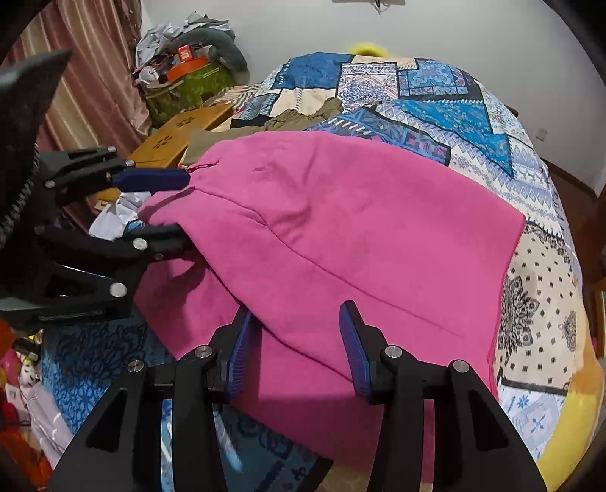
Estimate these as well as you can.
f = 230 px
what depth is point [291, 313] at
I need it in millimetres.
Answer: 113 mm.
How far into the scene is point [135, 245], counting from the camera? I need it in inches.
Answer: 3.6 in.
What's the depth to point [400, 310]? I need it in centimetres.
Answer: 11.6 cm.
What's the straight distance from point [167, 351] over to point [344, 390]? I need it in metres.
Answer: 0.098 m.
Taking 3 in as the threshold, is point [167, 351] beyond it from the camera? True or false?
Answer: True.
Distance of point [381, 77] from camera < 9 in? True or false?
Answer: False.
